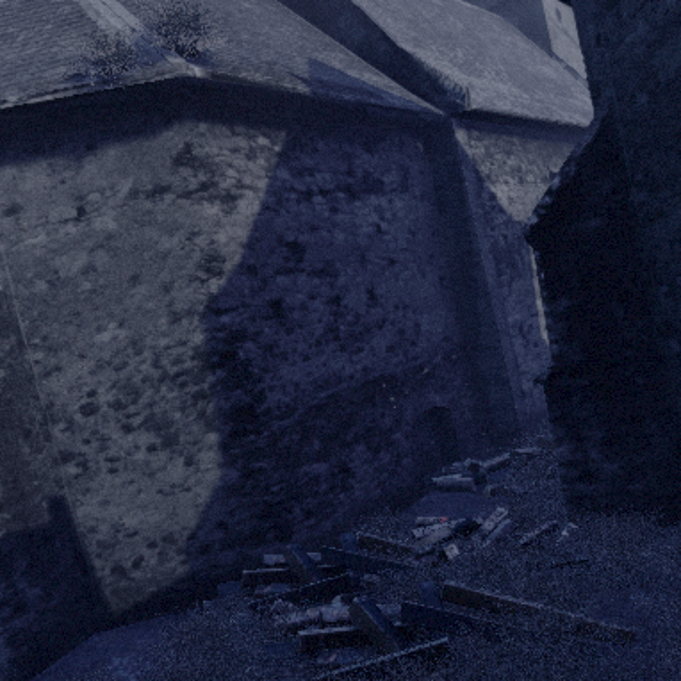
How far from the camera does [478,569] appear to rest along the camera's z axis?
6856mm

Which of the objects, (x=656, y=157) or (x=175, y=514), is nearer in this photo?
(x=656, y=157)

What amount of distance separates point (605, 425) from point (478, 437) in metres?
5.24

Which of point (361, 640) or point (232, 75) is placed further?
point (232, 75)

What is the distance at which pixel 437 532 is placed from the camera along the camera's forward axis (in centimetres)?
758

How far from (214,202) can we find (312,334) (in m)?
2.49

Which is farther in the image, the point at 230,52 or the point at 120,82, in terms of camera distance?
the point at 230,52

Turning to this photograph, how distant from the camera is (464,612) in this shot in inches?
234

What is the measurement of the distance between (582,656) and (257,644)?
3234 millimetres

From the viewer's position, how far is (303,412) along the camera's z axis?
860 cm

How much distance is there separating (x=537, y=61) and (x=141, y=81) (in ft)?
57.5

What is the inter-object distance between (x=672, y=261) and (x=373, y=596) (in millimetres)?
4877

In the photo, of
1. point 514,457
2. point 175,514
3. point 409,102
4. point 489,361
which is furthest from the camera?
point 489,361

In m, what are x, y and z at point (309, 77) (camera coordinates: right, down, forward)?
(-0.58, -4.34, 9.74)

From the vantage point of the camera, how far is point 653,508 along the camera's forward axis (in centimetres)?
721

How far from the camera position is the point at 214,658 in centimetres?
585

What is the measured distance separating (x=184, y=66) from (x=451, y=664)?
730 centimetres

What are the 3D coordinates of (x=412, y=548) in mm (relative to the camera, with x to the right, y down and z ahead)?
(896, 2711, 7422)

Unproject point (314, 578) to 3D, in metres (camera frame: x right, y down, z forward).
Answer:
(-0.36, 3.03, 7.09)

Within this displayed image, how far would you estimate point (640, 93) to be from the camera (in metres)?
6.39

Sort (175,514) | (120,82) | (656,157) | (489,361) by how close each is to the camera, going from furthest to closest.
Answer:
(489,361), (175,514), (120,82), (656,157)

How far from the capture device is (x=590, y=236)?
7.13 m

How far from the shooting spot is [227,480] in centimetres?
786
